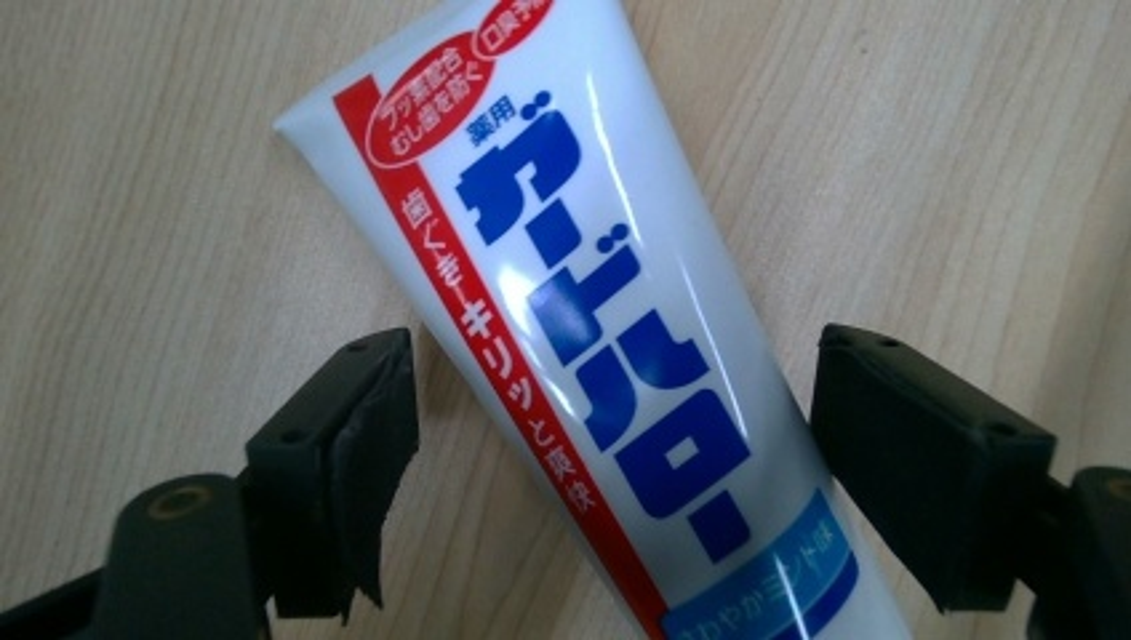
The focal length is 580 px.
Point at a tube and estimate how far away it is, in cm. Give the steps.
Pixel: (588, 308)
Edge pixels: (507, 437), (734, 273)
Size in pixels = √((734 - 507)² + (437 - 273)²) = 280 px
Physical size ≈ 4.4 cm
Depth = focal length · physical size / size in pixels = 580 · 4.4 / 280 = 9.1 cm
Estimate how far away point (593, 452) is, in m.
0.090
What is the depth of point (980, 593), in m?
0.064
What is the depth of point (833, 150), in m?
0.112
